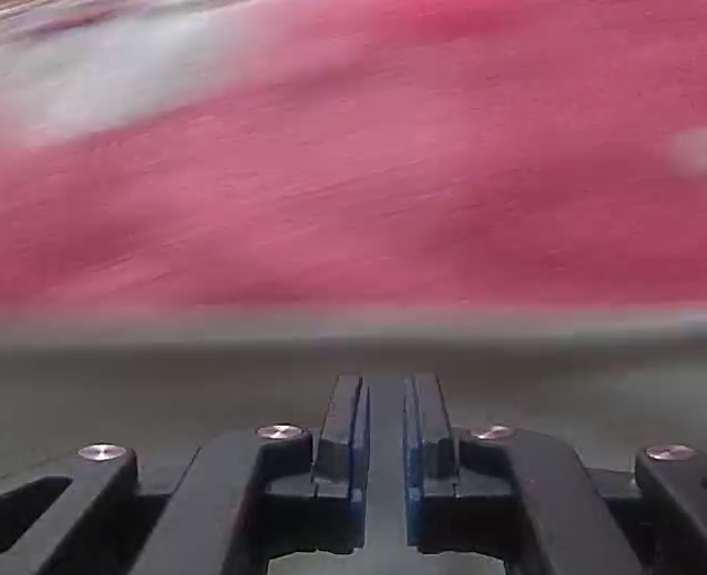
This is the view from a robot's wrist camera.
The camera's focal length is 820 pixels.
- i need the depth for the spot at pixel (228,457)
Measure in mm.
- Approximately 93 mm.
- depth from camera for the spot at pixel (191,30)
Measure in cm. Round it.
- The spot at pixel (191,30) sits about 28 cm away.
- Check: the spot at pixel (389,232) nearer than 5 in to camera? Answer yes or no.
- No.
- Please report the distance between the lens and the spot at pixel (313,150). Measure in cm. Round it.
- The spot at pixel (313,150) sits about 23 cm away.
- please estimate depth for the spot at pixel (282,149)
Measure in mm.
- Its depth is about 238 mm.
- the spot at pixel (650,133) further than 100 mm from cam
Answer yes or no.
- Yes.
